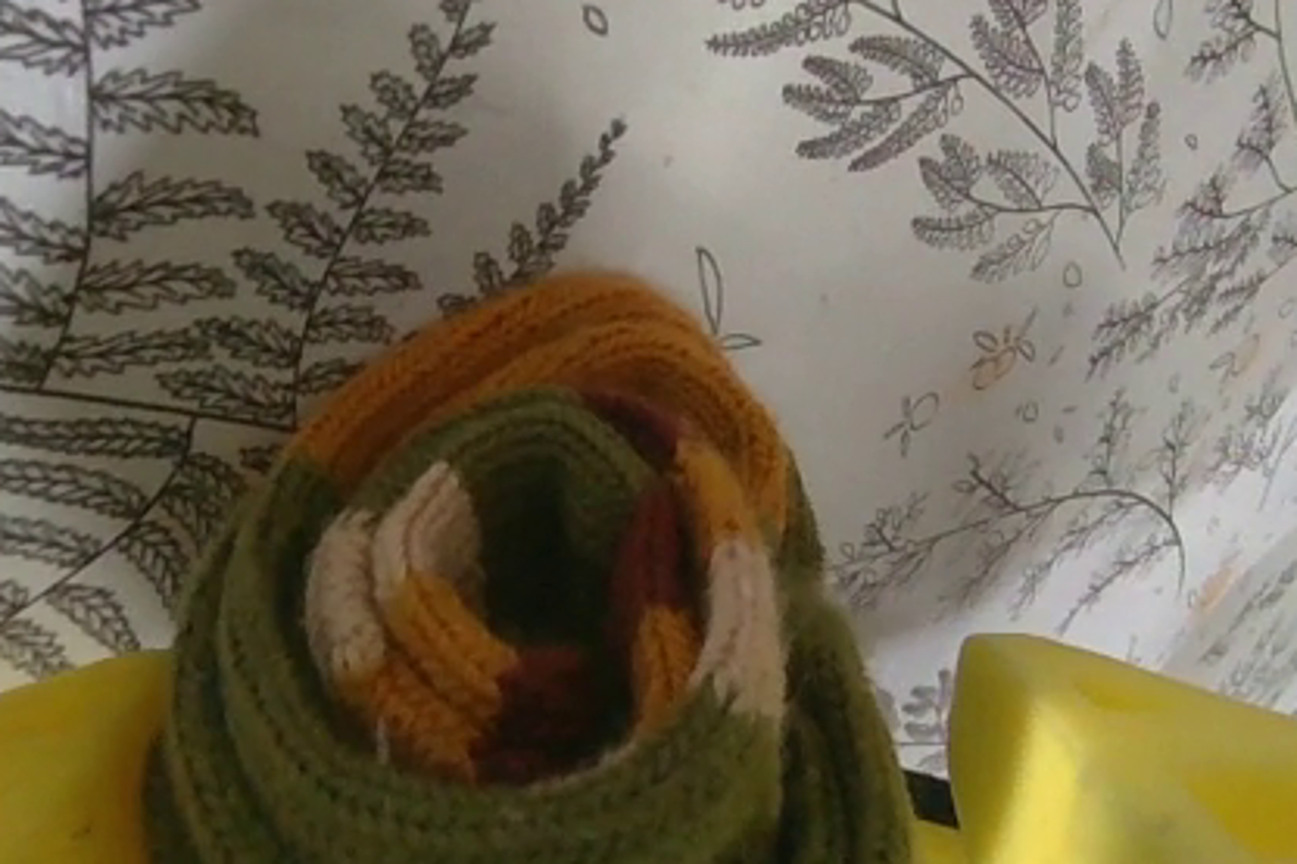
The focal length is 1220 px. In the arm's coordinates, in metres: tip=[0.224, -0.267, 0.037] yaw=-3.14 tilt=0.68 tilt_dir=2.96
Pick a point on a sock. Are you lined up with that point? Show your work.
Sock: pixel (537, 759)
Going straight down, the gripper lands at: (416, 532)
Gap right in the image ≈ -0.011 m, ignoring height (the point only appears right of the landing spot because of the viewpoint)
Gap up in the image ≈ 0.013 m, ignoring height (the point only appears below the landing spot because of the viewpoint)
Image right, in the arm's axes = (cos(yaw), sin(yaw)) = (cos(-3.14), sin(-3.14)) = (-1.000, -0.002)
Image up, in the arm's axes = (-sin(yaw), cos(yaw)) = (0.002, -1.000)
Move = gap right × image right + gap up × image up = -0.011 × (-1.000, -0.002) + 0.013 × (0.002, -1.000) = (0.011, -0.013) m
Target = tip + move = (0.224, -0.267) + (0.011, -0.013) = (0.235, -0.280) m
Distance to move = √(0.011² + (-0.013)²) = 0.017 m
Lined up (within 0.02 m)? 0.017 < 0.02, so yes
